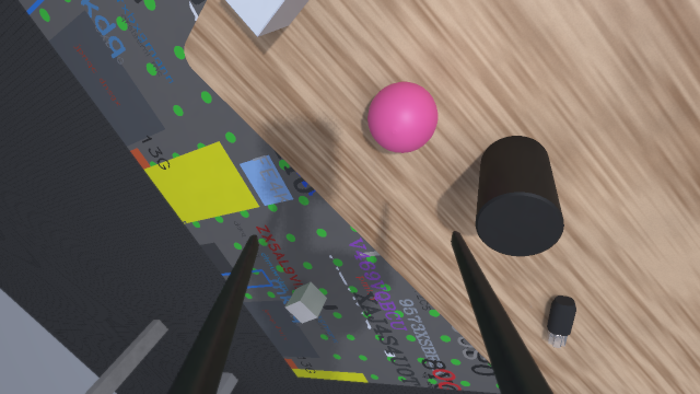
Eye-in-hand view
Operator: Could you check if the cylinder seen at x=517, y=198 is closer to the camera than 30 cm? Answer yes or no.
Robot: Yes.
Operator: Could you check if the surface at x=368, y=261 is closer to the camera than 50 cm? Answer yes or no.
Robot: Yes.
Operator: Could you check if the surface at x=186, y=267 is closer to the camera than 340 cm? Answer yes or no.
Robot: Yes.
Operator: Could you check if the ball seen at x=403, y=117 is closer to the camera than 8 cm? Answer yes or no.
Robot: No.
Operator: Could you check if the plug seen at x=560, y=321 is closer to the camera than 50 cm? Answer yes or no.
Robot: Yes.
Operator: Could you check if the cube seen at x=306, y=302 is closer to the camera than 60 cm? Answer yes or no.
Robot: Yes.
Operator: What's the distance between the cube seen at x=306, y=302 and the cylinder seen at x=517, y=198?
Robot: Roughly 23.4 cm.
